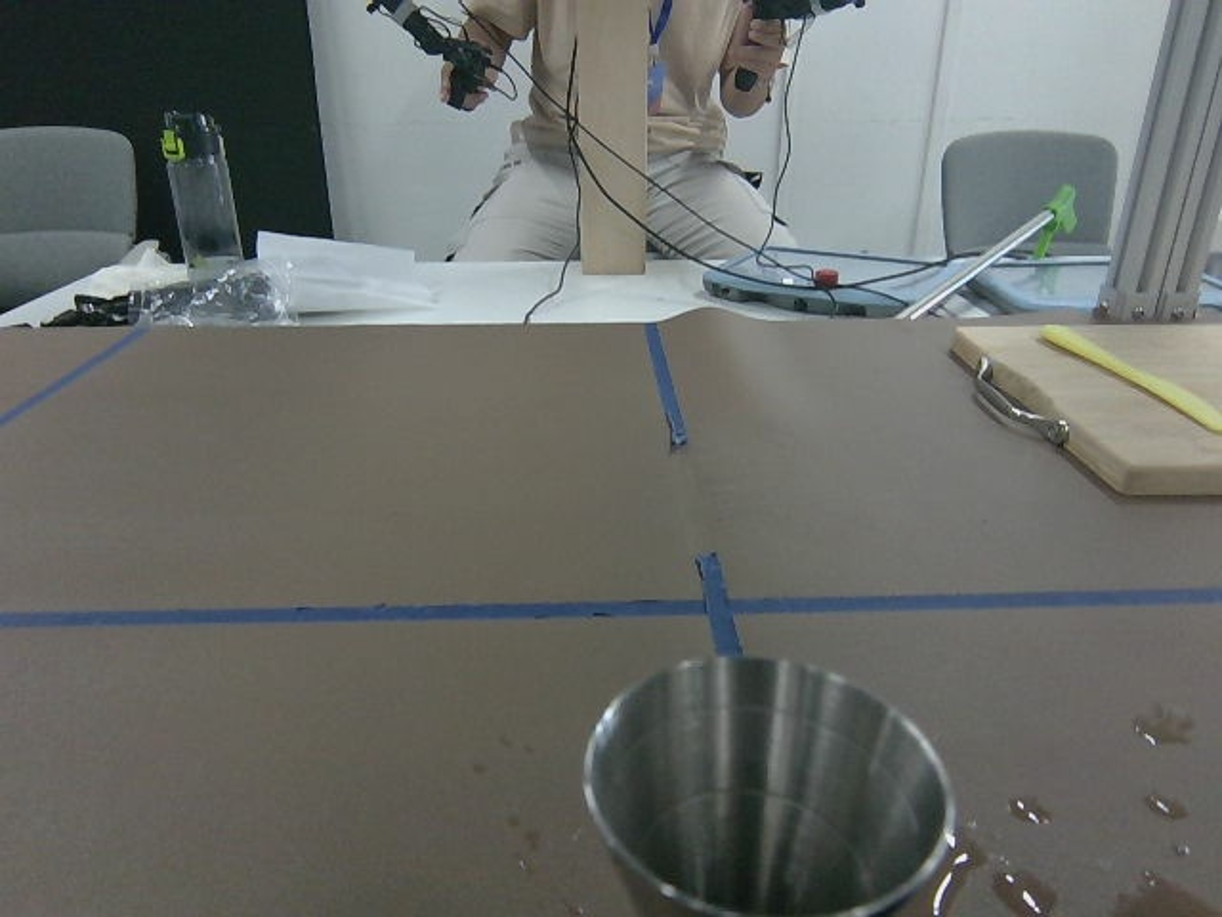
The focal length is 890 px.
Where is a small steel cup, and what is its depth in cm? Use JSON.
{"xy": [757, 788], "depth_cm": 14.0}
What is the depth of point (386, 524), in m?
0.42
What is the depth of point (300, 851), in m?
0.25
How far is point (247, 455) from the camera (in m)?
0.48
